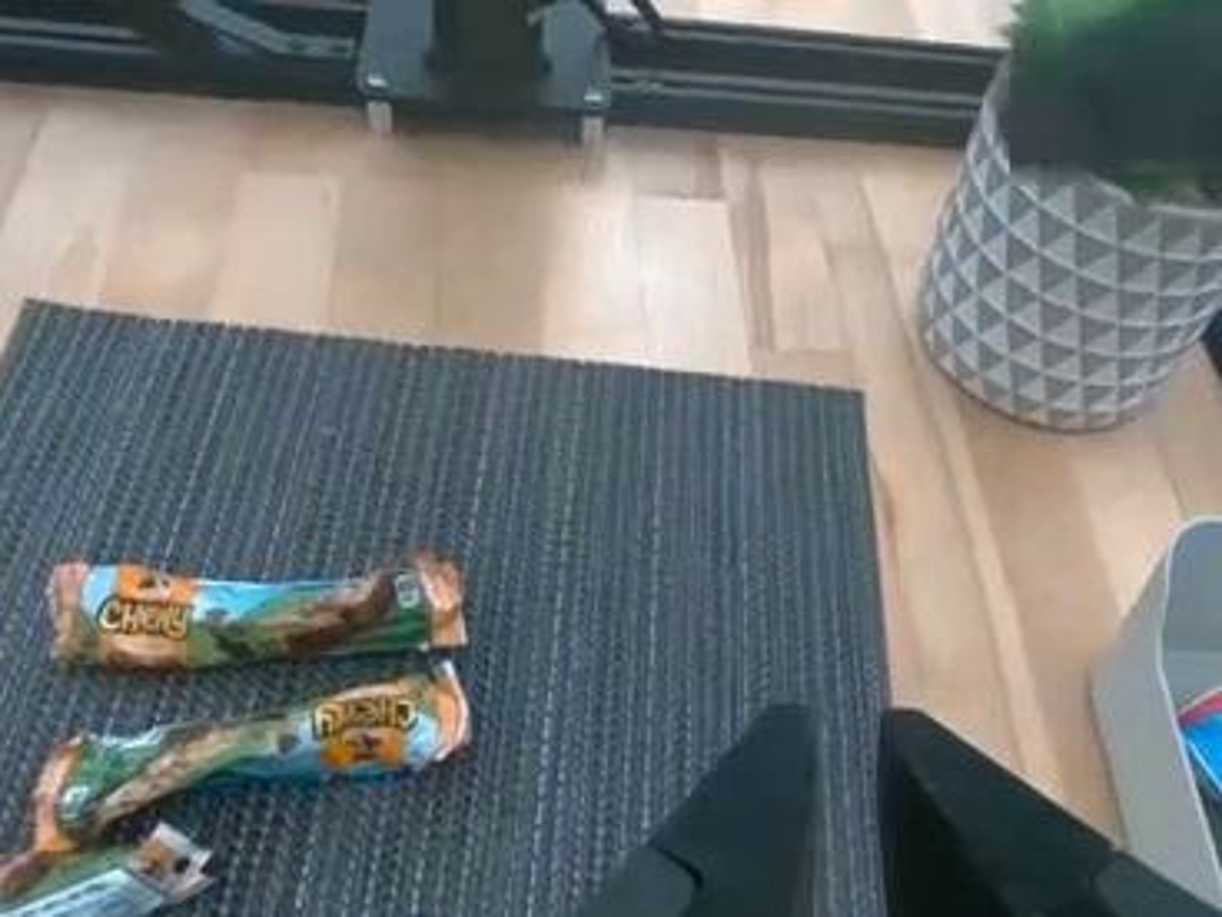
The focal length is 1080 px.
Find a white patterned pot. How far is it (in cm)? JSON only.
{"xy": [1080, 280], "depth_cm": 42.9}
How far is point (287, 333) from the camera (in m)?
0.46
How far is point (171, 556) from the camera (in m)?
0.40
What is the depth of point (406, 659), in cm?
38.9
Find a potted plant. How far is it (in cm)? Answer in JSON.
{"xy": [1117, 201], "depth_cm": 39.7}
